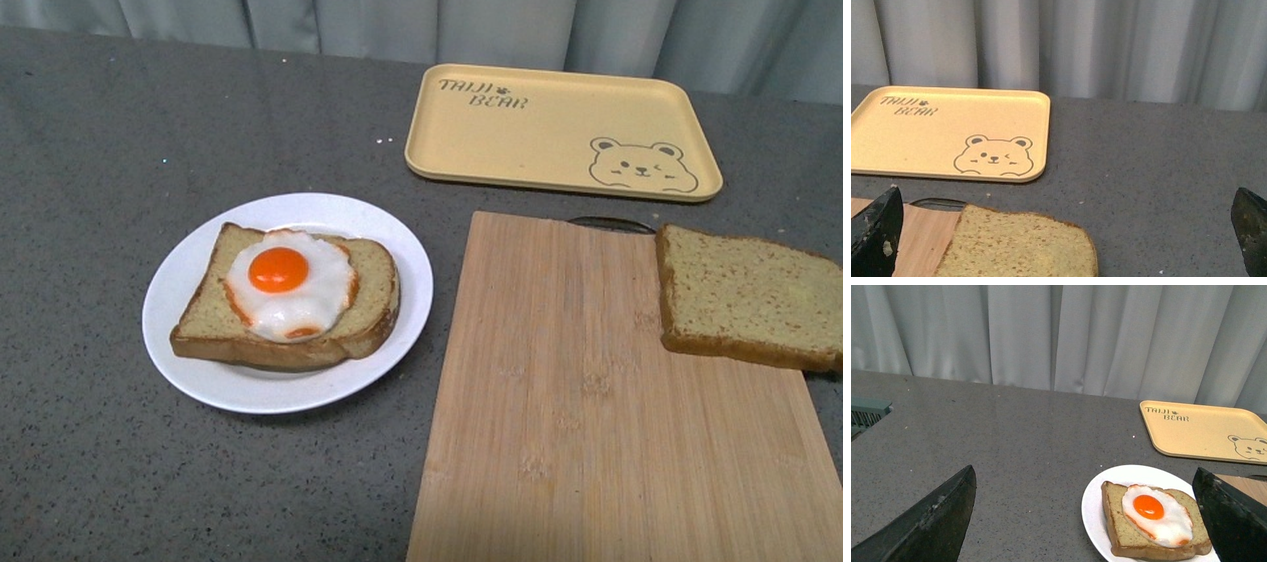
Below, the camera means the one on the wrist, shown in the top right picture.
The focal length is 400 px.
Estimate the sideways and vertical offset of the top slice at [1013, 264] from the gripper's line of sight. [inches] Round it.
You'd go 1 in left and 9 in down.

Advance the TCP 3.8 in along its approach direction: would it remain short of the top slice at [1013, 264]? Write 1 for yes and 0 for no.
1

